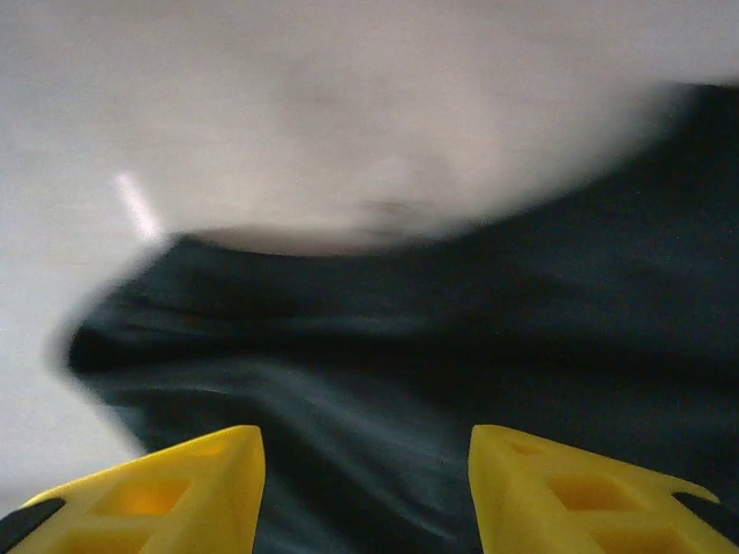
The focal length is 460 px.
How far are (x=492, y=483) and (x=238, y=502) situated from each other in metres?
0.044

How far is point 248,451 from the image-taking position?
0.270 feet

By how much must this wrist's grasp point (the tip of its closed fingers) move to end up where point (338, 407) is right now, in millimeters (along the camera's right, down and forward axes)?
(-8, 6, 51)

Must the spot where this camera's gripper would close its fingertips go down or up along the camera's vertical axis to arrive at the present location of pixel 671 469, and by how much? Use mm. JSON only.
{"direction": "down", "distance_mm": 31}

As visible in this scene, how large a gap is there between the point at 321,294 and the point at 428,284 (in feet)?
0.105

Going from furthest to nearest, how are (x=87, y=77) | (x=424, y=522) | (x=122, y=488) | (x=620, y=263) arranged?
1. (x=424, y=522)
2. (x=620, y=263)
3. (x=87, y=77)
4. (x=122, y=488)

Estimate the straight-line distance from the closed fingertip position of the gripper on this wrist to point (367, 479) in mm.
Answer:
72

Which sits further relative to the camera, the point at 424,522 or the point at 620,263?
the point at 424,522

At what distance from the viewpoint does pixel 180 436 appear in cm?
14.6

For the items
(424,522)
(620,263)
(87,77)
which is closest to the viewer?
(87,77)

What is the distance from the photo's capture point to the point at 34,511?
0.061 m

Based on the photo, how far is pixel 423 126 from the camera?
0.121 meters

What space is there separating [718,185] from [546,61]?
0.205 feet

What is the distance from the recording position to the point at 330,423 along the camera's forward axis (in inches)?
5.79

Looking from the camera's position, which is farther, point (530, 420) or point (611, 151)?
point (530, 420)

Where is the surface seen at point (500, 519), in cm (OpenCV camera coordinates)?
(2.3, 4.0, 7.5)

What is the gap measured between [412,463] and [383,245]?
75mm

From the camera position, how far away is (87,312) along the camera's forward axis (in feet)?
0.440

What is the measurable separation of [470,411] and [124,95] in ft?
0.444

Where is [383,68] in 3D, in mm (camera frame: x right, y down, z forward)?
(5, -54, 116)

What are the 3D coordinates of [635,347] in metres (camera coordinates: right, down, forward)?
(0.087, 0.022, 0.143)

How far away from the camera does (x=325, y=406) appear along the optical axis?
14.4 centimetres

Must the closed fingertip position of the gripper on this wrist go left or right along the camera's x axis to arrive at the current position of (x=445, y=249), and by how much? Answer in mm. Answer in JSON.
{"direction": "right", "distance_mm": 23}

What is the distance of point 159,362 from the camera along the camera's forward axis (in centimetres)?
13.8

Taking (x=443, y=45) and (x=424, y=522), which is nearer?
(x=443, y=45)

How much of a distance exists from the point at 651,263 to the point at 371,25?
10.6 centimetres

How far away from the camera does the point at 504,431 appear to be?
0.084 m
